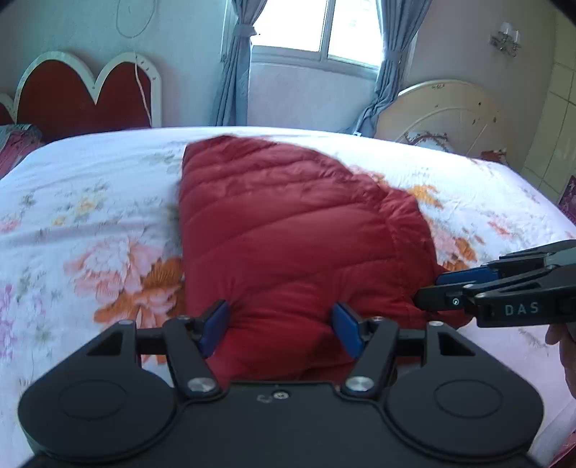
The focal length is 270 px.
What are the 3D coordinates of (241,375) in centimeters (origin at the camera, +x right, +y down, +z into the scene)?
(-2.0, 6.5, 12.4)

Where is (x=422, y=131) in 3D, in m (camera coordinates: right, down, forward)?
(0.972, -0.785, 1.551)

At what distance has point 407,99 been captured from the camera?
4.577 ft

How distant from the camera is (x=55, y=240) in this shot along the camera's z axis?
0.764 ft

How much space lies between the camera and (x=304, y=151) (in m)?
0.32

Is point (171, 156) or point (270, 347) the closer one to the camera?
point (270, 347)

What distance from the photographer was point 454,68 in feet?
4.24

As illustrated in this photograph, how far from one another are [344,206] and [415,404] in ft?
0.62

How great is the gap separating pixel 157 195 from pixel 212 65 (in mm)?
1211

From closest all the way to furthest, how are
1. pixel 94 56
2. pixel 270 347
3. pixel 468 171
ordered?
pixel 270 347
pixel 468 171
pixel 94 56

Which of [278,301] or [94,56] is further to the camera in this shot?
[94,56]

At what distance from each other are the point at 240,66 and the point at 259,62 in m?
0.22

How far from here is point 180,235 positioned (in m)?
0.27

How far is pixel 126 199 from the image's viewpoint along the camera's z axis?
1.035 feet

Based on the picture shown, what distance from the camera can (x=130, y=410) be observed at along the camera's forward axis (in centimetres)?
4.6

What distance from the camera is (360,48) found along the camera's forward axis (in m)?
1.26

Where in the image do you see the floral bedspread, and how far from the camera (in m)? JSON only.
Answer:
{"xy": [90, 223], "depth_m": 0.266}

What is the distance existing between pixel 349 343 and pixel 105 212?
320 millimetres
